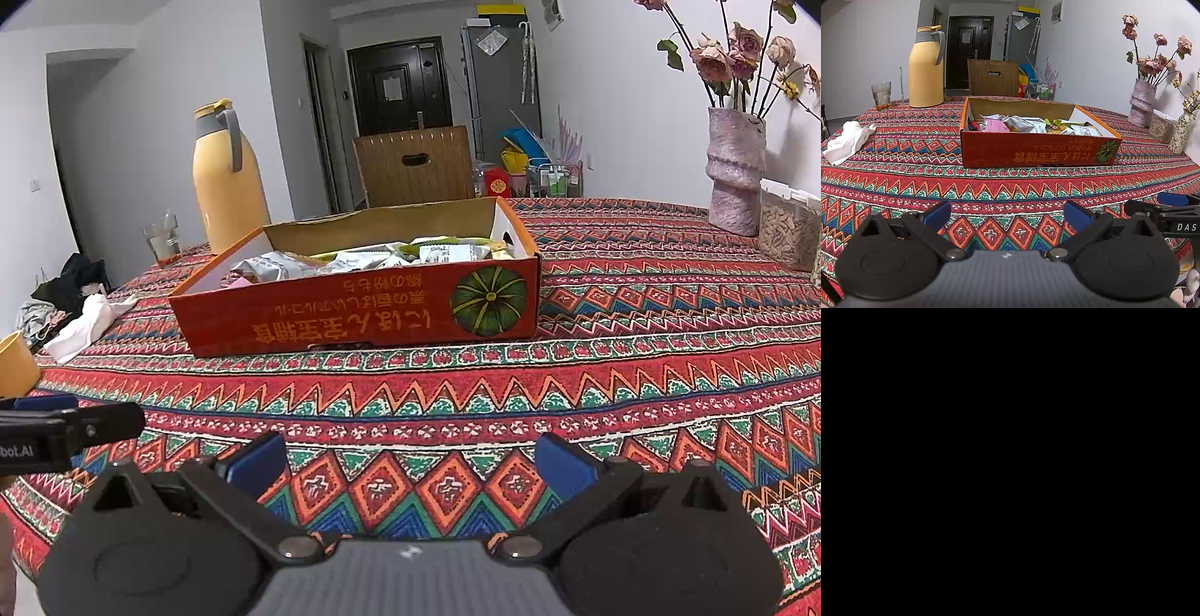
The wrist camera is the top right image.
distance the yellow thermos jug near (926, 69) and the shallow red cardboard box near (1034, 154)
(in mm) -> Approximately 493 millimeters.
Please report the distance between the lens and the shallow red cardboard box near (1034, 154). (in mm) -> About 299 millimeters from the camera.
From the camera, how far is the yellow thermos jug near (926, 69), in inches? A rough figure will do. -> About 20 inches from the camera.
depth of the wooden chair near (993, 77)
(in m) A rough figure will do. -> I'd say 1.18 meters.
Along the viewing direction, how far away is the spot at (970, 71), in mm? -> It's 1101 millimeters away.
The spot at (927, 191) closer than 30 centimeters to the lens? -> Yes.
